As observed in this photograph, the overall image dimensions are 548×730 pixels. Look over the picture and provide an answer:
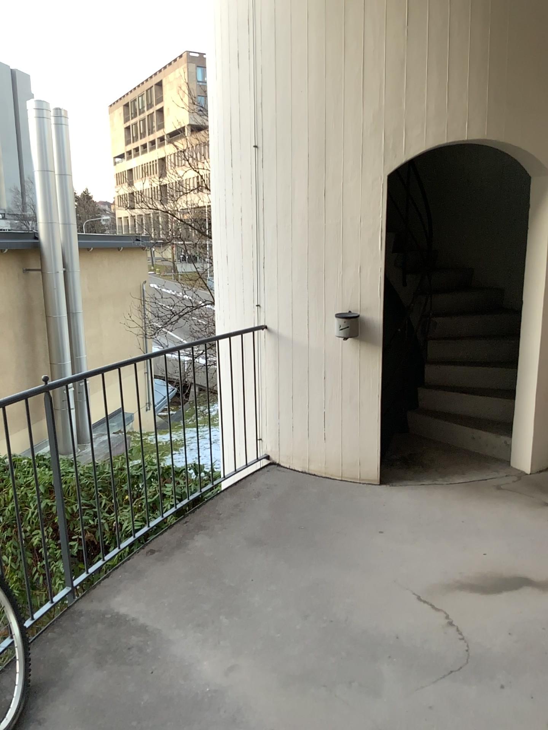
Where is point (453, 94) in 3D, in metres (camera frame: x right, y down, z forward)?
(1.07, -1.55, 3.56)

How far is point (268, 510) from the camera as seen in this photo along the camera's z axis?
3.65 m

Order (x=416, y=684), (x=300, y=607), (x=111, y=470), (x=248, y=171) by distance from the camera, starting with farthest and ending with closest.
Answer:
(x=248, y=171) > (x=111, y=470) > (x=300, y=607) > (x=416, y=684)

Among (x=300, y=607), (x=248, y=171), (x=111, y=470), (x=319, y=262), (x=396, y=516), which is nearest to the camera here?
(x=300, y=607)

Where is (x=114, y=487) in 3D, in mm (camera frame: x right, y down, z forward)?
(-811, 668, 3092)

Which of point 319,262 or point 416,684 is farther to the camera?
point 319,262

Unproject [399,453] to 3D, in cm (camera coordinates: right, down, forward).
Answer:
(97, 74, 463)

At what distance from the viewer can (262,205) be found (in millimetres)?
4129

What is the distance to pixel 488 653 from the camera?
2.38 m

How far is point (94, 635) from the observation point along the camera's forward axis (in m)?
2.49

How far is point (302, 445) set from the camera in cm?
422

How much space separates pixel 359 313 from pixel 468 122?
130 cm

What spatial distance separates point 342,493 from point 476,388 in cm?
167

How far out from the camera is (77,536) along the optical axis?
2.83 metres

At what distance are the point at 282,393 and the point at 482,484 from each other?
4.80 ft

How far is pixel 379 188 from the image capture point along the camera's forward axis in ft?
12.1

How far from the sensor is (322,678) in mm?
2240

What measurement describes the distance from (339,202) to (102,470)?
2.14 metres

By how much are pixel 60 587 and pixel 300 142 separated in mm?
2875

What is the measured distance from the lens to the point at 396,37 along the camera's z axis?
11.6ft

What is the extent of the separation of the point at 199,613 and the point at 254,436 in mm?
2083

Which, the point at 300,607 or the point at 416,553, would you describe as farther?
the point at 416,553
